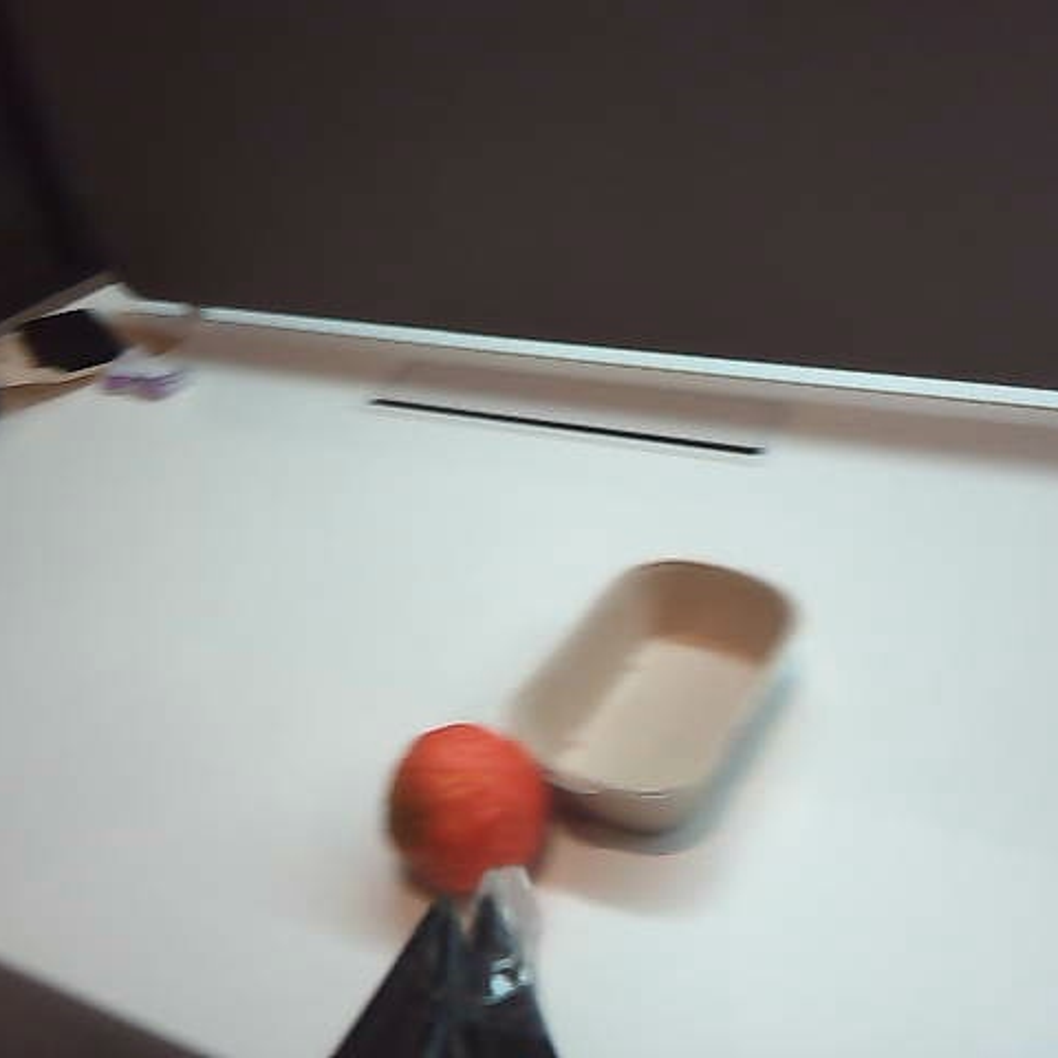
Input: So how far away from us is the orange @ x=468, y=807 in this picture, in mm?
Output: ~440 mm
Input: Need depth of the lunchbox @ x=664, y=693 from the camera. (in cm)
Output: ~57.9 cm
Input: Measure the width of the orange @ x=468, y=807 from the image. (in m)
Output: ~0.074 m
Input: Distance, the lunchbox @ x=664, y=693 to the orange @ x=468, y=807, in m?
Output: ~0.173 m
